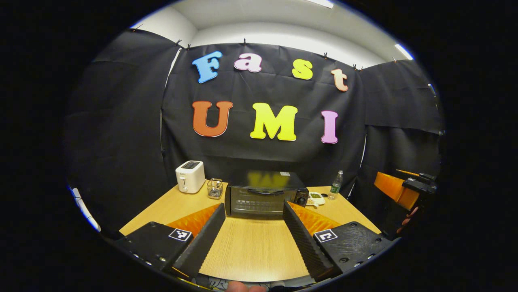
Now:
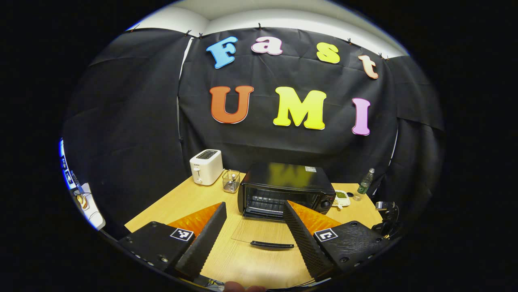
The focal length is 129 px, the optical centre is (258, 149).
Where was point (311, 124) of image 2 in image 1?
[283, 136]
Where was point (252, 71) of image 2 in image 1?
[232, 88]
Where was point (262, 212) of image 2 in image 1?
[248, 213]
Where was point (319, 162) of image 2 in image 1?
[292, 168]
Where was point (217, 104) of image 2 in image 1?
[199, 118]
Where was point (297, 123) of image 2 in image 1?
[271, 136]
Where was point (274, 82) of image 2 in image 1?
[252, 98]
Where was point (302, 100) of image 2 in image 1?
[275, 115]
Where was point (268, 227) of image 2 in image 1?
[255, 227]
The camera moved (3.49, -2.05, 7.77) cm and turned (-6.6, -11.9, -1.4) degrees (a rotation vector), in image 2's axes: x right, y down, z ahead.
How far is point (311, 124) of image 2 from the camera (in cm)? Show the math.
Same point in image 1: (283, 136)
Lens distortion: too large to triangulate
Depth ≈ 72.6 cm
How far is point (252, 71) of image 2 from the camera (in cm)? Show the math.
Same point in image 1: (232, 88)
Lens distortion: too large to triangulate
Depth ≈ 69.9 cm
